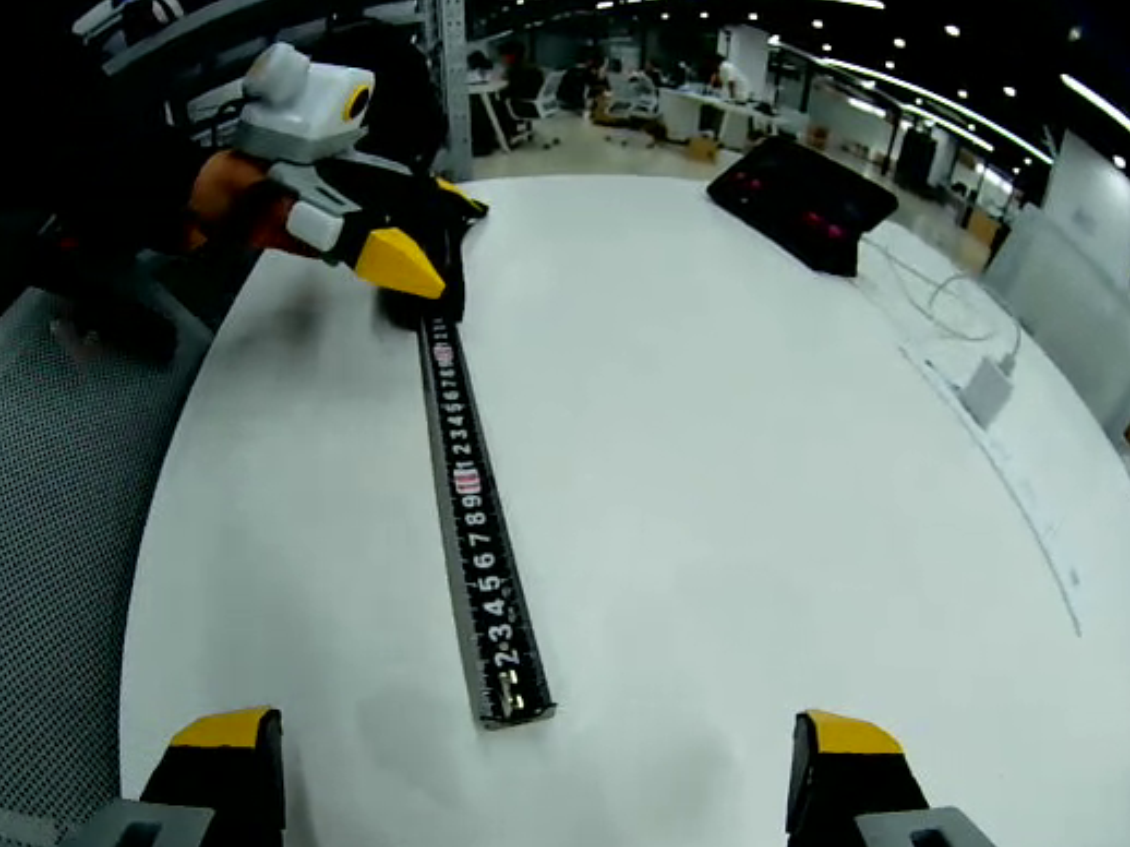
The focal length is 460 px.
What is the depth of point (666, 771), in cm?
13.7
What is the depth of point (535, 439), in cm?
22.4
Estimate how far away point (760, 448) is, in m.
0.223
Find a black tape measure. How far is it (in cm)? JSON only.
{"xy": [511, 690], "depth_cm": 14.2}
